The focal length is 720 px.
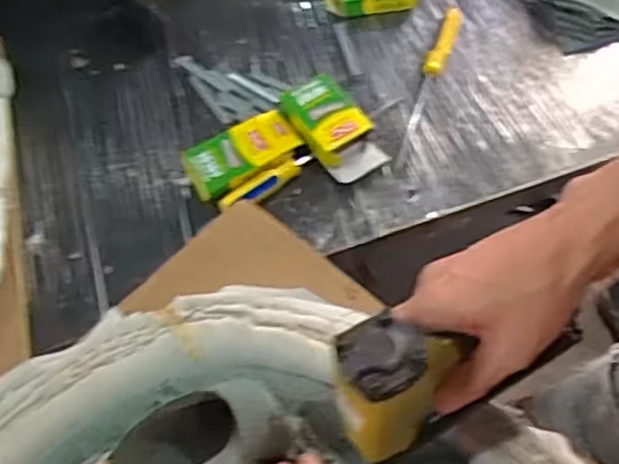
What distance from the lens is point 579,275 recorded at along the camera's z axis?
378mm

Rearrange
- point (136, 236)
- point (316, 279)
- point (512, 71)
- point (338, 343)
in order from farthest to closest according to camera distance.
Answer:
point (512, 71) → point (136, 236) → point (316, 279) → point (338, 343)

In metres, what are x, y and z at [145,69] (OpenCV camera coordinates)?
(-0.241, -0.240, 1.068)

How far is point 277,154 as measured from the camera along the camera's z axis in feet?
3.094

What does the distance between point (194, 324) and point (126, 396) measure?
72 millimetres

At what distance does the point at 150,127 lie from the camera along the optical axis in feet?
3.316

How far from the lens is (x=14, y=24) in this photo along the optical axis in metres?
1.114

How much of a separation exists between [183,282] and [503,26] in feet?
2.267

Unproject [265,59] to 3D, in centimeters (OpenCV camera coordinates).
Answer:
(-6.4, -25.4, 106.0)

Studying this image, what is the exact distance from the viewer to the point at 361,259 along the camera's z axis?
943mm

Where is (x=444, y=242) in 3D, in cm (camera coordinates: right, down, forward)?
(18.2, 1.5, 95.9)

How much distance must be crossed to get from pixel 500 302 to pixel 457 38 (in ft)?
2.478

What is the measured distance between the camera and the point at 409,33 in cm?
107.7

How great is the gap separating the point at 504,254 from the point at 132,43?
0.841 metres

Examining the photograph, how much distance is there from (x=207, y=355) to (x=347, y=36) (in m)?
0.672

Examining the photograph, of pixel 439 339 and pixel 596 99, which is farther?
pixel 596 99

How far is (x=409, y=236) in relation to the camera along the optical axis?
93.7 centimetres

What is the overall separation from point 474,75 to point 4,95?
668 mm

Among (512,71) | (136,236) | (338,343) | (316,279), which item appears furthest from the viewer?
(512,71)

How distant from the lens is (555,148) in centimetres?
96.6

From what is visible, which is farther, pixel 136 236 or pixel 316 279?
pixel 136 236

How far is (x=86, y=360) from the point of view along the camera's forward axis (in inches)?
21.82
